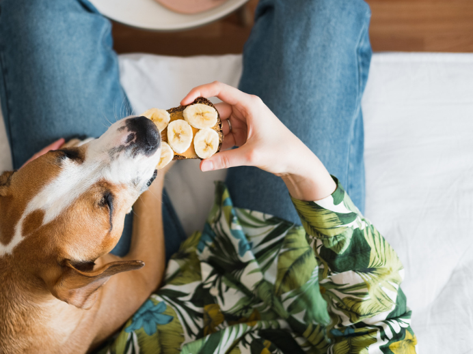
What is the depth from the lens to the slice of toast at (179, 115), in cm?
68.0
